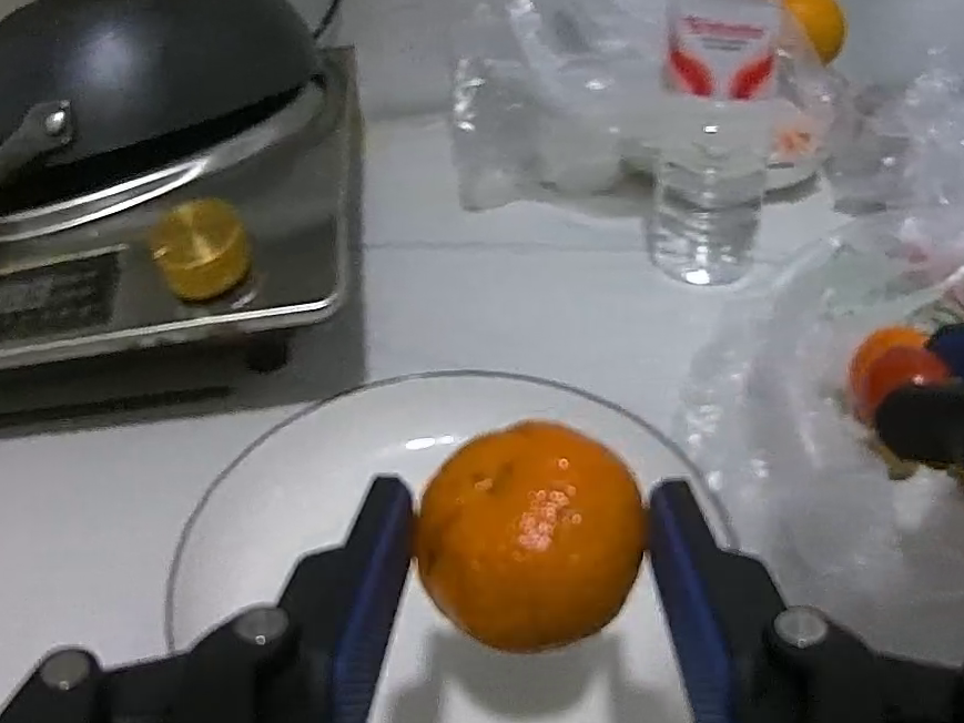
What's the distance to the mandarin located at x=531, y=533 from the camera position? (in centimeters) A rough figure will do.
Its depth is about 11 centimeters.
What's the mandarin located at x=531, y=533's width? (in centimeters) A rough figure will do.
I'd estimate 4 centimeters.
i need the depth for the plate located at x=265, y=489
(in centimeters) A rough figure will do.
Somewhere near 23 centimeters.
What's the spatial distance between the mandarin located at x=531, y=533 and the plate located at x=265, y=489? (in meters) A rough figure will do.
Around 0.15 meters.
